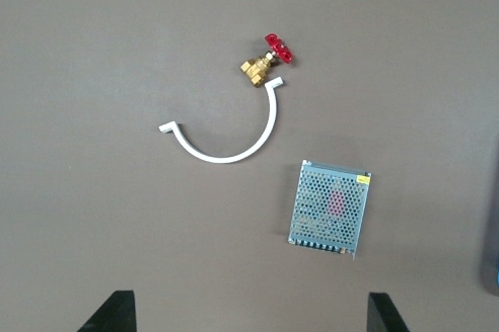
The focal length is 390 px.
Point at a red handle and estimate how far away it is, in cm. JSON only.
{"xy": [276, 44], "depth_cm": 55.5}
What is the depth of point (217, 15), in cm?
59.9
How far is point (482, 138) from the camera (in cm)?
58.7
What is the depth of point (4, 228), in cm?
64.0
